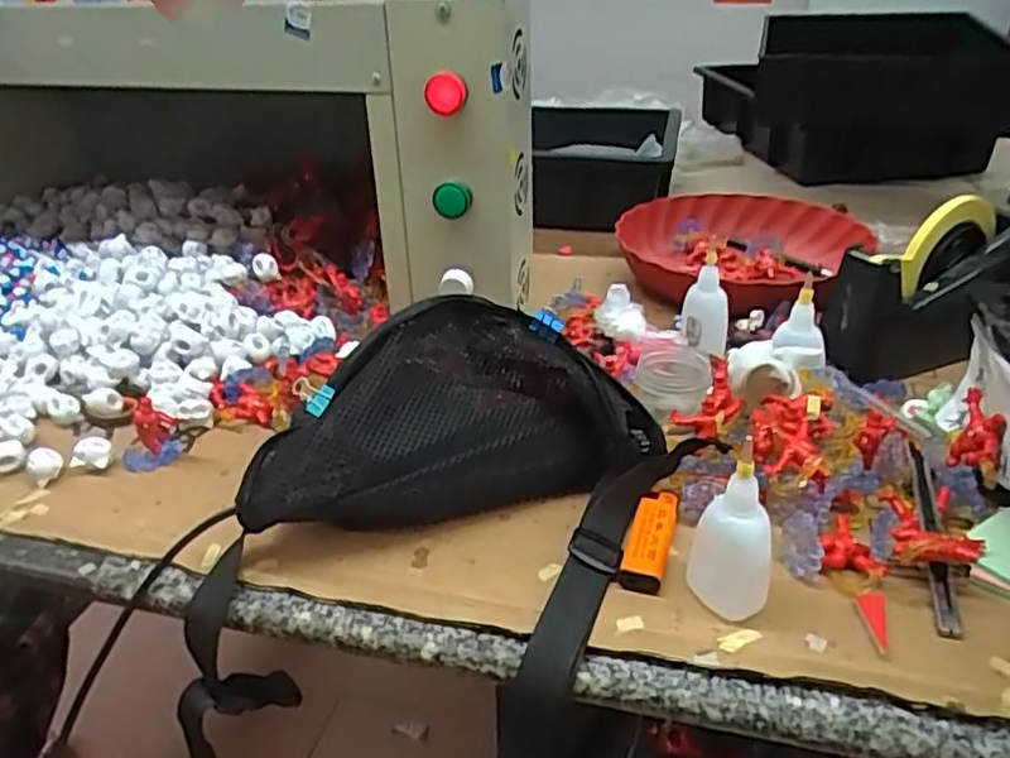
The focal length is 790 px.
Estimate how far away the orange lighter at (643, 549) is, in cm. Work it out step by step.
Edges: (660, 491), (636, 591)
Real span: about 6.0 cm
Span in pixels = sqrt((660 - 636)^2 + (591 - 491)^2) = 103 px
Depth = focal length * real span / span in pixels = 790 * 6.0 / 103 = 46.0 cm
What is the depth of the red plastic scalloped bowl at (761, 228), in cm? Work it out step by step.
Edges: (620, 249), (877, 249)
Real span: about 25.8 cm
Span in pixels = 877 - 620 = 257 px
Depth = focal length * real span / span in pixels = 790 * 25.8 / 257 = 79.3 cm
